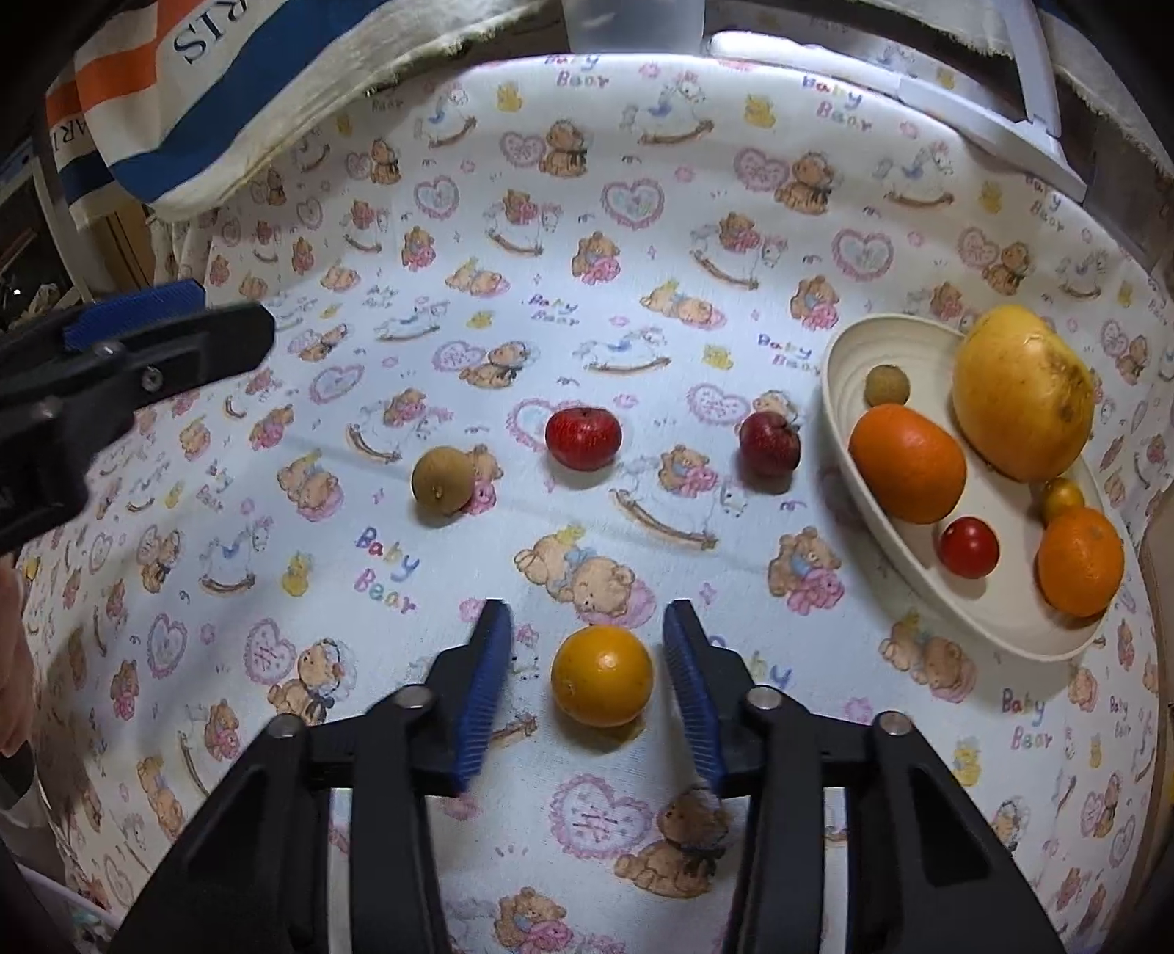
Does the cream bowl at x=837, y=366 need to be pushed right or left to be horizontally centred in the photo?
left
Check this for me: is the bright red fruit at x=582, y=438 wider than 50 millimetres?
no
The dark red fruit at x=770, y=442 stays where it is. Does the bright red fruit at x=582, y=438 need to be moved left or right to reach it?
right
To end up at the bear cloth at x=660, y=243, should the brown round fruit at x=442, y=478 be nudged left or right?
right
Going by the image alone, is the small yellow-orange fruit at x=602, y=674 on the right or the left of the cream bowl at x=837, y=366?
left
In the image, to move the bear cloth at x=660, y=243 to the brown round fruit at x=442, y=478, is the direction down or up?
down
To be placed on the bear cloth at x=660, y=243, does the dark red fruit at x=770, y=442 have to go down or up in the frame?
up
